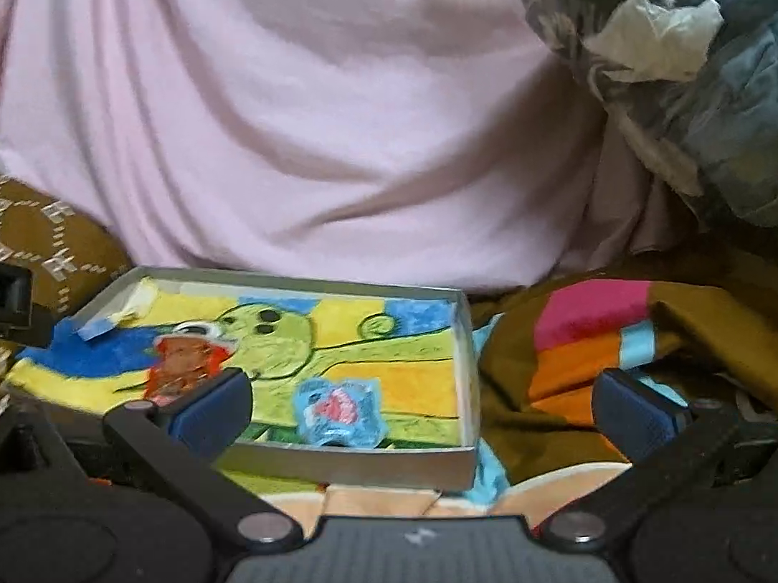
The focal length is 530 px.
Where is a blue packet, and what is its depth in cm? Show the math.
Pixel: (332, 414)
Endpoints: (294, 412), (382, 414)
Apparent size = sqrt((382 - 294)^2 + (414 - 412)^2) = 88 px
True size: about 6.1 cm
Distance = focal length * true size / apparent size = 530 * 6.1 / 88 = 36.7 cm
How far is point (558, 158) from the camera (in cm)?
58.2
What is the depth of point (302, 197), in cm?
54.8
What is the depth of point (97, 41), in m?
0.511
